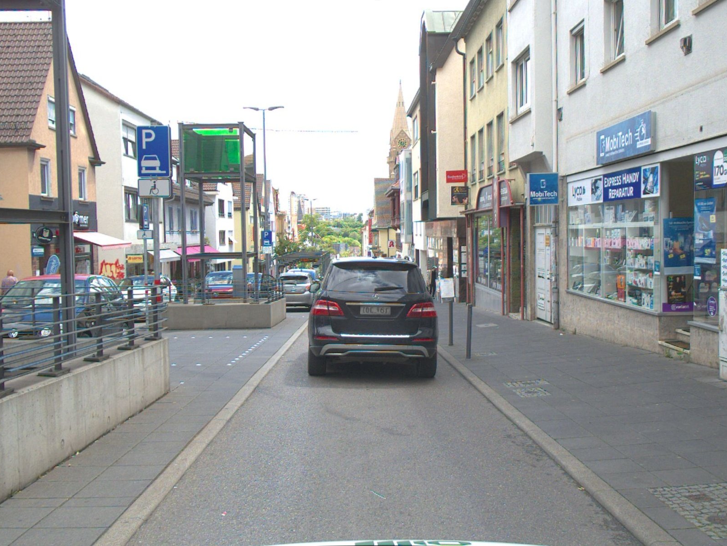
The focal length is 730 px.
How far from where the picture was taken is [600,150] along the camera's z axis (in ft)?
45.5

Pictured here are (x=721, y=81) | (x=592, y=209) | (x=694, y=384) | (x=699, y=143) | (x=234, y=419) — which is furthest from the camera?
(x=592, y=209)

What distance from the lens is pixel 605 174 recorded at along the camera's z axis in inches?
550

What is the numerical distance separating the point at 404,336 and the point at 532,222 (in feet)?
34.5

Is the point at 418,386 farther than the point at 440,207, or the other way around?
the point at 440,207

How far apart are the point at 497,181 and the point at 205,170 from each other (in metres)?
8.64

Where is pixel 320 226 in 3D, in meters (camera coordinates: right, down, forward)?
(-4.14, -4.25, 69.98)

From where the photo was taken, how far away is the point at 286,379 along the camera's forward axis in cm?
1034

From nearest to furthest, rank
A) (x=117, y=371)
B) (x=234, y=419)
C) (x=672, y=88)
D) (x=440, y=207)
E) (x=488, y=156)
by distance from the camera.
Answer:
1. (x=117, y=371)
2. (x=234, y=419)
3. (x=672, y=88)
4. (x=488, y=156)
5. (x=440, y=207)

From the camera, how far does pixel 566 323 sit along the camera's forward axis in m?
16.6

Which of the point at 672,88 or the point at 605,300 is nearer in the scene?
the point at 672,88

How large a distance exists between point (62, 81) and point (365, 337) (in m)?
4.68

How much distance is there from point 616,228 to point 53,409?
1120 centimetres

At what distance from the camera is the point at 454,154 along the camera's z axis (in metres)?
32.7

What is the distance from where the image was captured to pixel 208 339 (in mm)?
16806

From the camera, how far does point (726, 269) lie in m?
9.51

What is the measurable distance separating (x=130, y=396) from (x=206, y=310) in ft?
40.4

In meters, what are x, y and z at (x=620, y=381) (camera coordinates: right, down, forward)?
(3.30, 1.33, 9.35)

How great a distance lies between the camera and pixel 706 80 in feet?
32.6

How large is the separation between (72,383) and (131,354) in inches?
63.3

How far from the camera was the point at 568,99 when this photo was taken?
52.7ft

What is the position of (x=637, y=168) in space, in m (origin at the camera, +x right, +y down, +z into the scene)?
(4.68, -1.70, 12.46)

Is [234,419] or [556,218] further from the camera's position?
[556,218]
